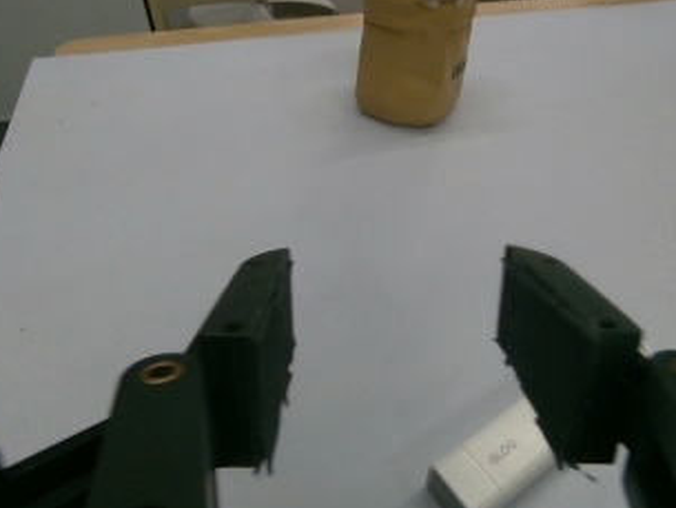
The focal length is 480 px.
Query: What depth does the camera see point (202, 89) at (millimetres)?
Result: 354 mm
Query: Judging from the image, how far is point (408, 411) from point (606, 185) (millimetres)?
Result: 191 mm
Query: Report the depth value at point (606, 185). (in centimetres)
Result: 27.6 cm
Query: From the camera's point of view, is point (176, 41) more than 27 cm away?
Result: yes
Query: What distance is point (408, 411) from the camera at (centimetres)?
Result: 17.7 cm
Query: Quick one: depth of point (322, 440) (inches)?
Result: 6.7 in
